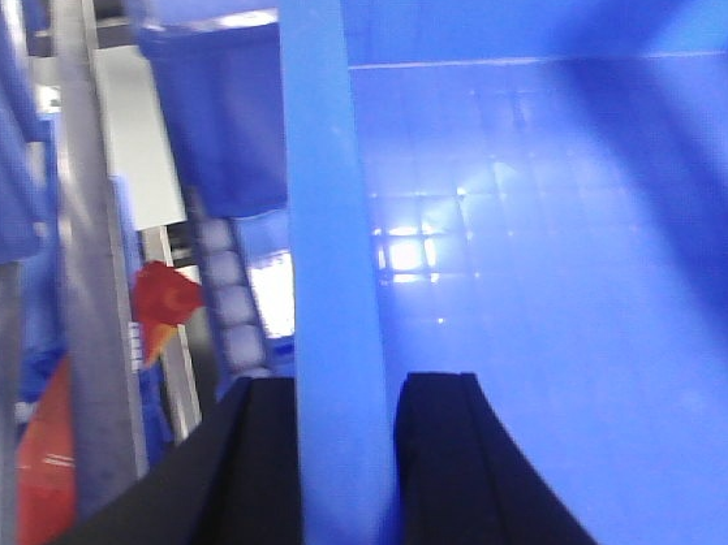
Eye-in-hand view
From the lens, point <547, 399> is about 10.5 inches away.
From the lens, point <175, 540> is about 2.8 inches away.
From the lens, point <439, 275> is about 11.6 inches away.
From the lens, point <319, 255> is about 4.3 inches away.
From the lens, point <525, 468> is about 3.4 inches away.
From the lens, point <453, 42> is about 13.0 inches away.
